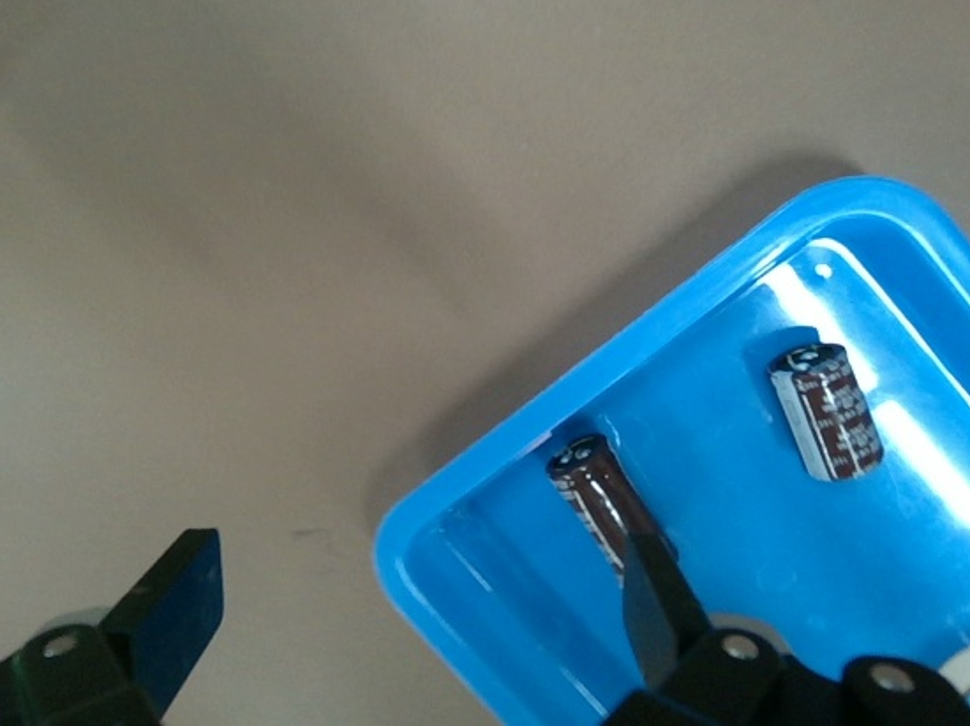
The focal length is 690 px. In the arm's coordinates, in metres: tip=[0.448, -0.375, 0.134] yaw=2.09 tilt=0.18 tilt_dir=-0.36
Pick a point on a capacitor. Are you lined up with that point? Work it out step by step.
Capacitor: pixel (600, 497)
Spot straight below the gripper: (487, 385)
Offset right in the image ≈ 0.048 m
Offset up in the image ≈ -0.034 m
Image right, in the arm's axes = (cos(yaw), sin(yaw)) = (cos(2.09), sin(2.09)) = (-0.496, 0.868)
Image up, in the arm's axes = (-sin(yaw), cos(yaw)) = (-0.868, -0.496)
Move = offset right × image right + offset up × image up = 0.048 × (-0.496, 0.868) + (-0.034) × (-0.868, -0.496) = (0.006, 0.059) m
New position = tip + move = (0.448, -0.375) + (0.006, 0.059) = (0.454, -0.316) m
Distance to move = √(0.006² + 0.059²) = 0.059 m
Lined up (within 0.02 m)? 0.059 ≥ 0.02, so no
